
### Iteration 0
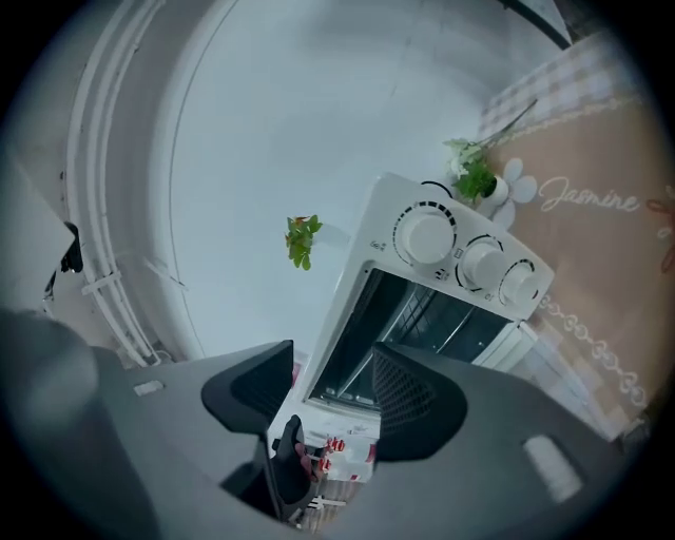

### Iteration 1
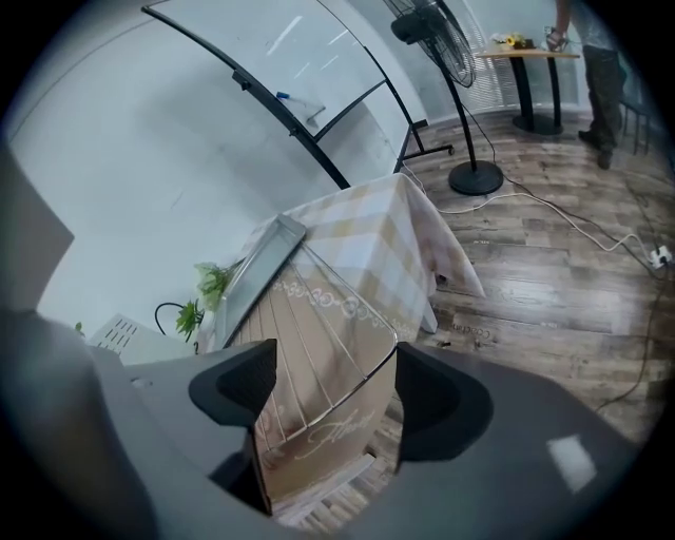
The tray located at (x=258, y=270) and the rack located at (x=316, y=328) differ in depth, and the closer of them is the rack.
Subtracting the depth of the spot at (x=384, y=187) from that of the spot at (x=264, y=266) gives 0.12 m.
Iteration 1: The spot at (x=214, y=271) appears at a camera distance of 0.43 m.
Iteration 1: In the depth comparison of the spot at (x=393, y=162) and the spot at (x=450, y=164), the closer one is the spot at (x=450, y=164).
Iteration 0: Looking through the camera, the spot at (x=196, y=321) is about 1.04 m away.
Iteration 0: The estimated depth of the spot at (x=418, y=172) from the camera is 0.42 m.
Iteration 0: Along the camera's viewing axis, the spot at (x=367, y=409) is 0.27 m out.
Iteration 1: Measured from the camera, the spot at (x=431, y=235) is 0.25 m away.
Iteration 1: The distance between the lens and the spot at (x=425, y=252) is 0.29 m.
